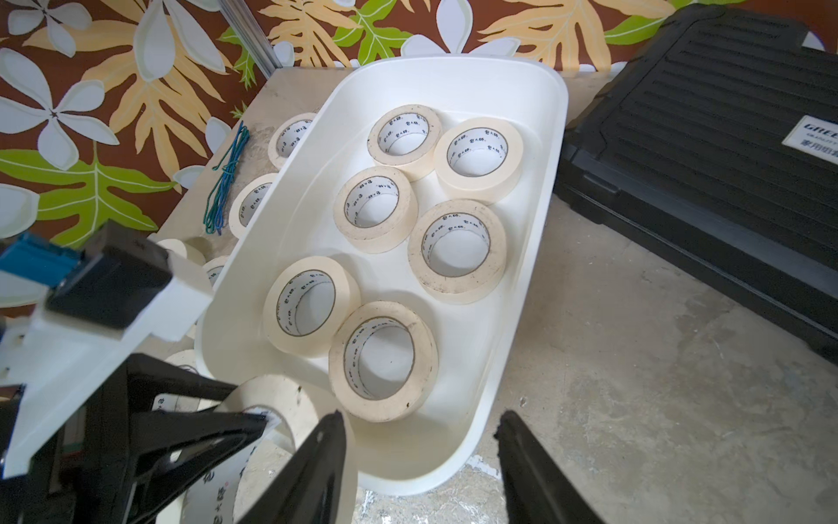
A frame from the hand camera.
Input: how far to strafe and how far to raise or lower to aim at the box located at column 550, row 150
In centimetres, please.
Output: 13.5 centimeters to the right and 4.8 centimeters up
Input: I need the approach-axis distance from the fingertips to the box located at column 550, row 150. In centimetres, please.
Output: 25.8 centimeters
